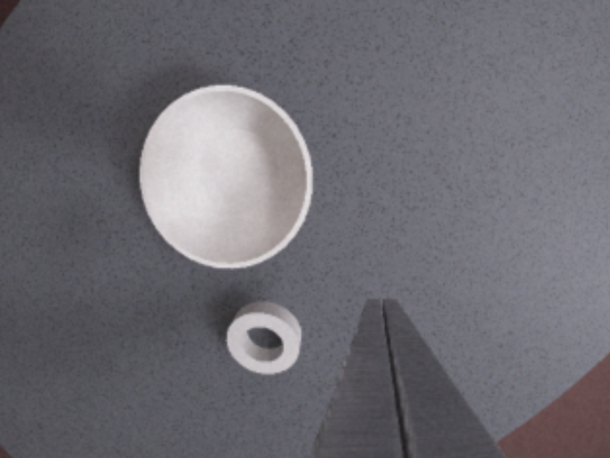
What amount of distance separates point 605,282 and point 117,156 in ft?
1.403

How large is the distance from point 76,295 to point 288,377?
203mm

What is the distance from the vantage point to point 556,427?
4.660 feet

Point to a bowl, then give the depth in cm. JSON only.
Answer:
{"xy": [226, 177], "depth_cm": 24.9}

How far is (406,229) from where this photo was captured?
0.828ft

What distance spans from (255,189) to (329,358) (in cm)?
14.5

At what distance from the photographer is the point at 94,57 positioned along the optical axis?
0.238m

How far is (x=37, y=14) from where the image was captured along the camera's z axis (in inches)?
9.13

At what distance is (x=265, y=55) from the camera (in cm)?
22.9

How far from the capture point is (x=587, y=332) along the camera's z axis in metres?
0.266

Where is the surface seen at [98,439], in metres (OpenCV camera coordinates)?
(-0.254, 0.259, 0.349)

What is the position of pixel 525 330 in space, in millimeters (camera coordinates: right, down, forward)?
(184, 94, 268)

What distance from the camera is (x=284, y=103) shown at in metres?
0.237

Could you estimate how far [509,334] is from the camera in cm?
27.0
